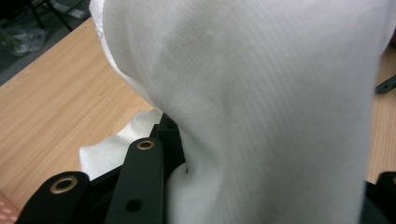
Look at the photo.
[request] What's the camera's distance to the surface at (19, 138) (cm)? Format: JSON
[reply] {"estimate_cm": 29.0}
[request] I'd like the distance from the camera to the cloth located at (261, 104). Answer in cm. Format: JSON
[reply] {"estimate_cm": 4.7}
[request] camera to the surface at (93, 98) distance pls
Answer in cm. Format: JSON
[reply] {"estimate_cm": 31.5}
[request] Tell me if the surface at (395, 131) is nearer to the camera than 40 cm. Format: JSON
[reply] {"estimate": true}
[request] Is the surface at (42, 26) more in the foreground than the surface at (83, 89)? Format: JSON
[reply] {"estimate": false}
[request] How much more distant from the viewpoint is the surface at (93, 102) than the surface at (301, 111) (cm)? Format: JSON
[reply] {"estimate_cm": 26.5}
